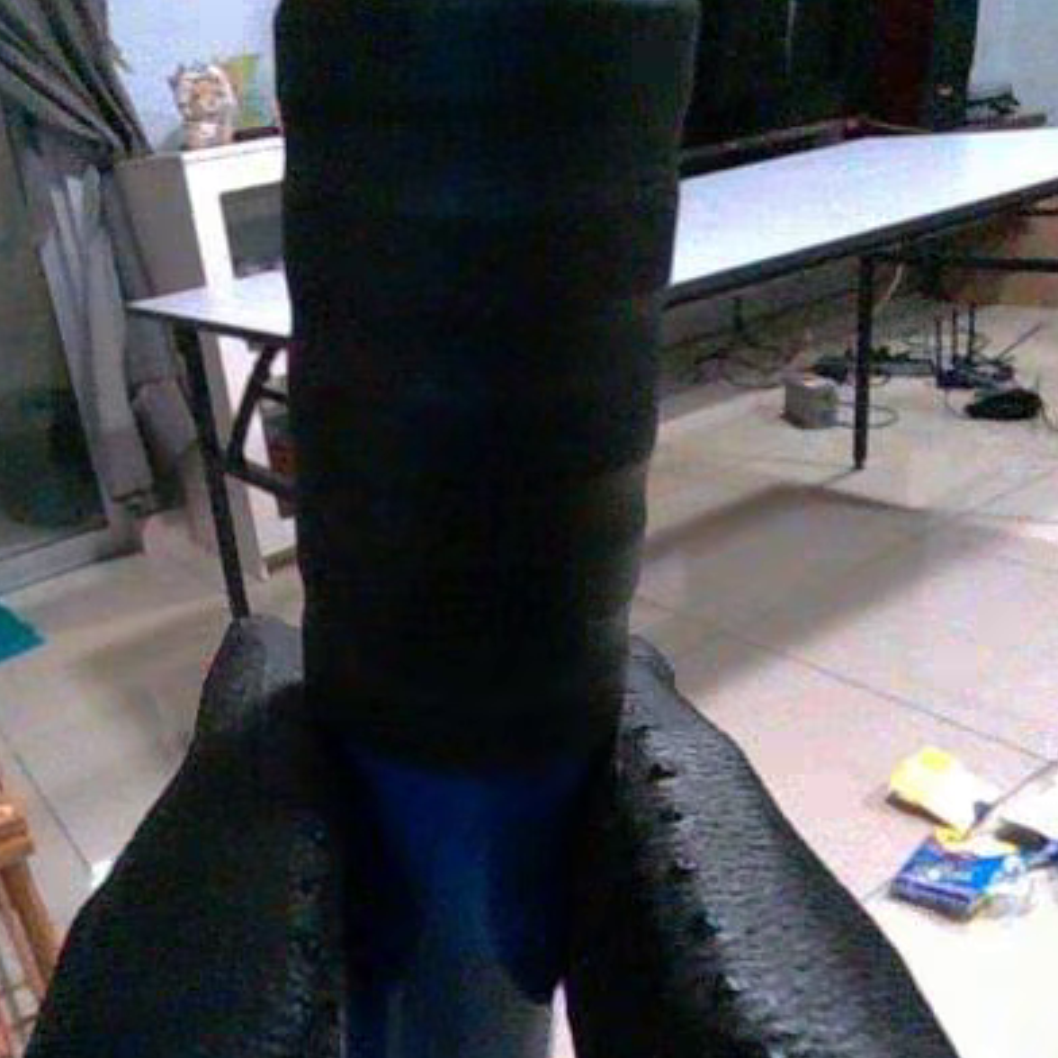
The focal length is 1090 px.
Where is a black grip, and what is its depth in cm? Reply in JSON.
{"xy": [484, 109], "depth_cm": 5.6}
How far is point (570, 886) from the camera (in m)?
0.077
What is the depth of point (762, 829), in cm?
6.9
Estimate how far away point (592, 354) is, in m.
0.061
